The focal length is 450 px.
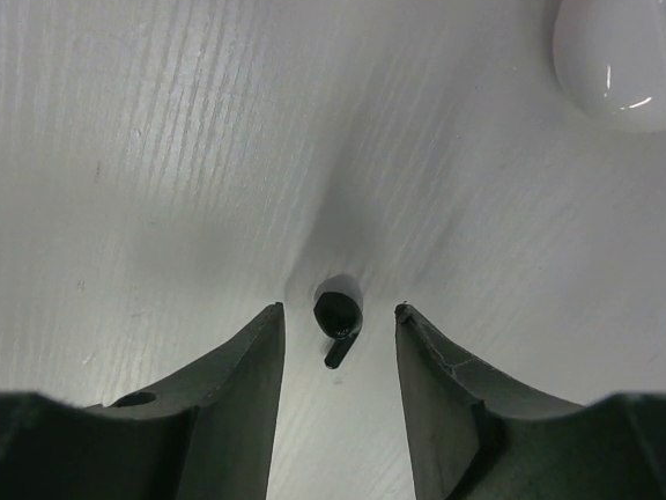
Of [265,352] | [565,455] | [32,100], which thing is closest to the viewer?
[565,455]

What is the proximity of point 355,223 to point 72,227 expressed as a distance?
9.2 cm

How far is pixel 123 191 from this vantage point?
0.142 metres

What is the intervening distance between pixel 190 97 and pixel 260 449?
0.095 m

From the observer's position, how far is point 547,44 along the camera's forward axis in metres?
0.118

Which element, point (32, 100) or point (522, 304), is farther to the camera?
point (522, 304)

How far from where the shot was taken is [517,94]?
0.409ft

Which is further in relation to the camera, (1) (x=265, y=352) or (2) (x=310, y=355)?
(2) (x=310, y=355)

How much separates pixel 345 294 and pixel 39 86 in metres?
0.108

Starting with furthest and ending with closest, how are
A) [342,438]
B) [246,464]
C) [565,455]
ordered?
[342,438]
[246,464]
[565,455]

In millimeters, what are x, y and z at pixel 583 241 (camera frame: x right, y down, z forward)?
(82, -3, 144)

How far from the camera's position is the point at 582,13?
0.102 meters

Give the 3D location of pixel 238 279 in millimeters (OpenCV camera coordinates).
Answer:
(-32, 10, 156)

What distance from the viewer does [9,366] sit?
178 millimetres

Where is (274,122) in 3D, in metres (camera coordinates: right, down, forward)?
(-0.017, -0.037, 0.131)

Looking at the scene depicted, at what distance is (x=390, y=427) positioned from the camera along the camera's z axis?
0.187 m

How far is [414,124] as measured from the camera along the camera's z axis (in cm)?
13.0

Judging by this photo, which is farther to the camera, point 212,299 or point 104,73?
point 212,299

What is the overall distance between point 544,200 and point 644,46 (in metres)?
0.048

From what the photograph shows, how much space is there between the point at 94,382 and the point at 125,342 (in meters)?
0.027

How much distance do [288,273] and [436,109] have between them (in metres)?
0.070

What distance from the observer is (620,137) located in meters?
0.129

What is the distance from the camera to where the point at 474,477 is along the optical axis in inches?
2.40
